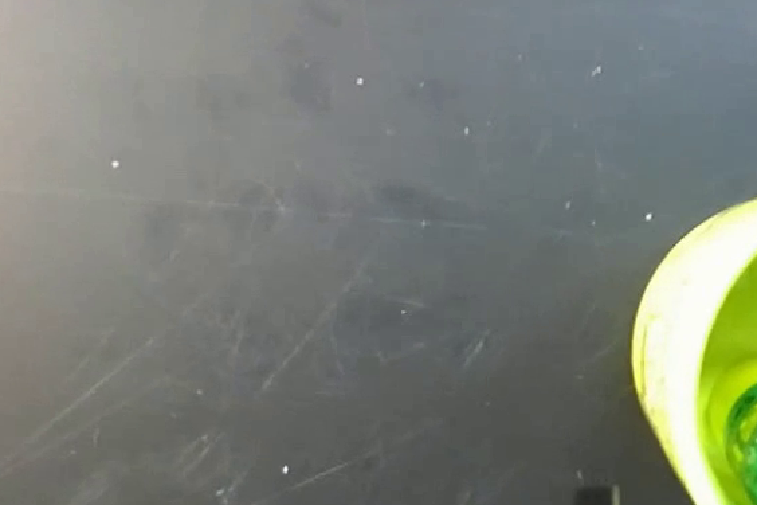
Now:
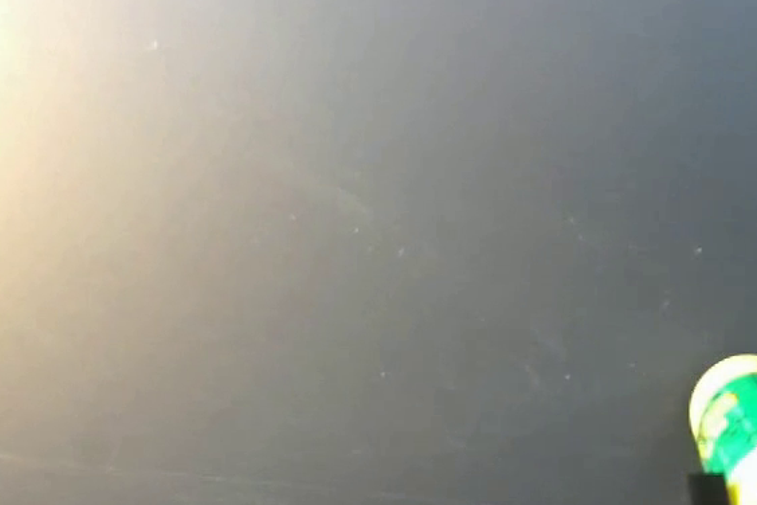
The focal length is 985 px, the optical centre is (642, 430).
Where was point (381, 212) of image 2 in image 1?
out of view
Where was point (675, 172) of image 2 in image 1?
out of view
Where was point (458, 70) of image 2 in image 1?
out of view
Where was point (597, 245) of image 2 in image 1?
out of view
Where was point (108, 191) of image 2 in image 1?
out of view
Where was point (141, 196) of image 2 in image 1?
out of view
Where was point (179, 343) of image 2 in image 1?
out of view
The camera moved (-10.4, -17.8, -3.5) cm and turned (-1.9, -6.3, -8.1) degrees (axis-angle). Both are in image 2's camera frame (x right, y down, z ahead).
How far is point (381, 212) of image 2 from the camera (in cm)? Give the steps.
In image 1: out of view, so can't triangulate
Depth by eye ~ 26.7 cm
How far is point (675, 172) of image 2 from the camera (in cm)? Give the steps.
In image 1: out of view, so can't triangulate
Depth by eye ~ 26.3 cm
